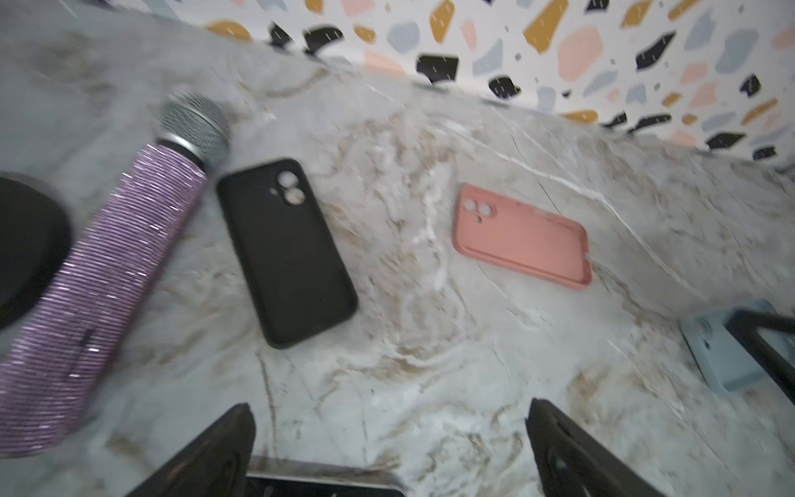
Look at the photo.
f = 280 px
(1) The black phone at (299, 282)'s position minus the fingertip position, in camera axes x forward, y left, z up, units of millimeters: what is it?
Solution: (128, 72, 35)
